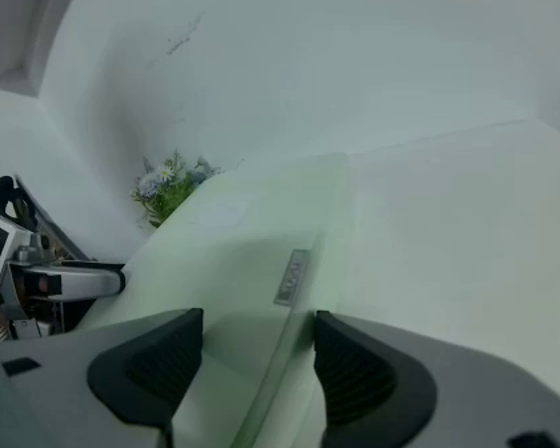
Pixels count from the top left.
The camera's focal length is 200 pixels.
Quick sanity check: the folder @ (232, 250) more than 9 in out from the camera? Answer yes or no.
No

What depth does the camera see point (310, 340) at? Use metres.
0.099 m

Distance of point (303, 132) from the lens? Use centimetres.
29.8 cm

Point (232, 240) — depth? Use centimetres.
13.1 cm

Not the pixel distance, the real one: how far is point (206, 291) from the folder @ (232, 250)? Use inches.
1.2 in

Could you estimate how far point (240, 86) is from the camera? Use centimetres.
26.4 cm

